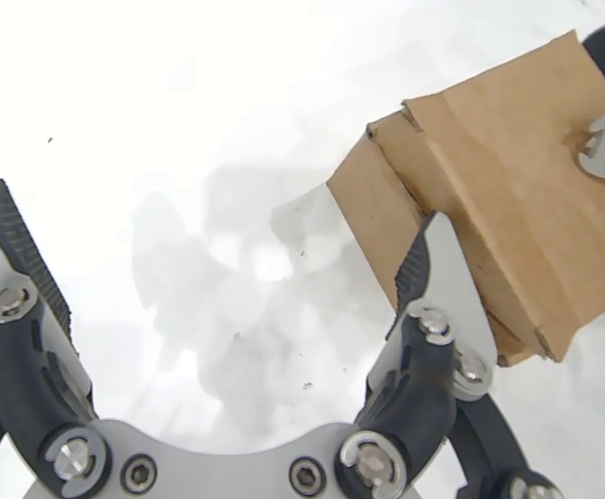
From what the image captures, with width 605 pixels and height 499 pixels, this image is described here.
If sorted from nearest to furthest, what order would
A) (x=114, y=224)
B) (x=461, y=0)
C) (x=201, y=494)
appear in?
(x=201, y=494)
(x=114, y=224)
(x=461, y=0)

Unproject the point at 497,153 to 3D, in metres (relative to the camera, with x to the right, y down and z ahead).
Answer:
(0.060, -0.030, 0.133)

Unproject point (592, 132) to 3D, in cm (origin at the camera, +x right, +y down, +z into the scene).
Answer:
(9.1, -3.7, 13.7)

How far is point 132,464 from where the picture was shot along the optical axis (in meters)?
0.06

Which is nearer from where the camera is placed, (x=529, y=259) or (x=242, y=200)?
(x=529, y=259)

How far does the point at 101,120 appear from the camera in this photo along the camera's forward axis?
20.1 cm

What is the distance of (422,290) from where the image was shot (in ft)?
0.34

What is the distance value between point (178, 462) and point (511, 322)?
0.11 metres

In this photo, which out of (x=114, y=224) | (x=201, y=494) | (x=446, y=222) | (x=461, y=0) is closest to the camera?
(x=201, y=494)

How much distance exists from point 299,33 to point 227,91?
54 mm

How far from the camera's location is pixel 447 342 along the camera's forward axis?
93 mm

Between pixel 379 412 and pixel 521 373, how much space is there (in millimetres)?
165

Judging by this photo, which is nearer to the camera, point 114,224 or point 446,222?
point 446,222

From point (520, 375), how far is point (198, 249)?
0.17m

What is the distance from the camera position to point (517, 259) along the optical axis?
129mm

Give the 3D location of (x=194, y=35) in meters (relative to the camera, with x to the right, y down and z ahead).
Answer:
(-0.060, -0.123, 0.210)

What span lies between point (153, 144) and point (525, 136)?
6.55 inches

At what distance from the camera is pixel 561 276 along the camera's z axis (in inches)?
5.19

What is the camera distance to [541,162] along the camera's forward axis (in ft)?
0.45

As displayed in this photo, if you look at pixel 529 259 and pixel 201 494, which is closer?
pixel 201 494

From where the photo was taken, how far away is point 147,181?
7.96 inches

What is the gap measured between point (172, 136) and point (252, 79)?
5.5cm

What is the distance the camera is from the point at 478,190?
0.424 feet
